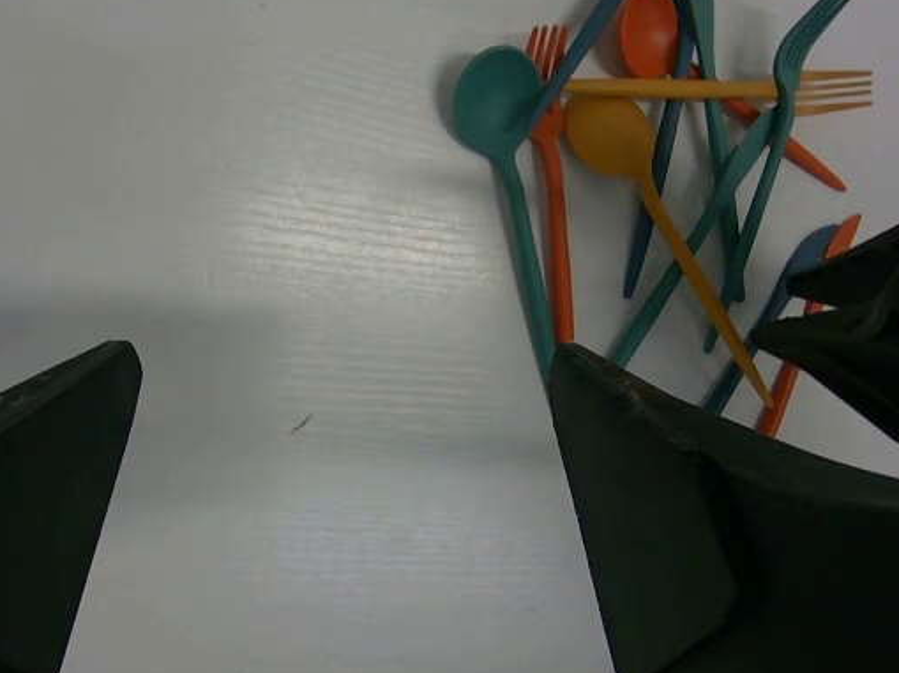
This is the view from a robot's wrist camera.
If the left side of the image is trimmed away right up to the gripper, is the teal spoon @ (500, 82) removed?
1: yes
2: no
2
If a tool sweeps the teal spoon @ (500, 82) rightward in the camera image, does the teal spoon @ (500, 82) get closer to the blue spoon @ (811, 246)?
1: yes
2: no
1
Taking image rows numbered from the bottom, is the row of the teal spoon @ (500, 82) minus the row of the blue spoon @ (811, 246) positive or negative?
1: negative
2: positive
2
